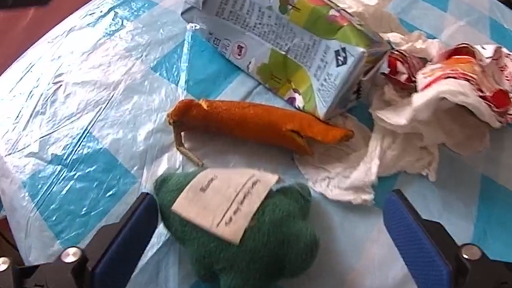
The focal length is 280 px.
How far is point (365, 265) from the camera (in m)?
0.109
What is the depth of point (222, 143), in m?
0.142
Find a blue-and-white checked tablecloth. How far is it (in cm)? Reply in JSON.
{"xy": [95, 65], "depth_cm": 17.1}
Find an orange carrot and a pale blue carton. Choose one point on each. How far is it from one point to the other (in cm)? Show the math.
Orange carrot: at (256, 125), depth ≈ 13.1 cm
Pale blue carton: at (270, 38), depth ≈ 15.2 cm
Offset across the image ≈ 4.8 cm
Depth offset = 15.2 − 13.1 = 2.1 cm
Straight-line distance = √(offset across the image² + depth offset²) = √(4.8² + 2.1²) = 5.2 cm
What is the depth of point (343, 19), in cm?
11.9
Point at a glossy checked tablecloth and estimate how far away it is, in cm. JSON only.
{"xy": [95, 94], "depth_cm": 15.7}
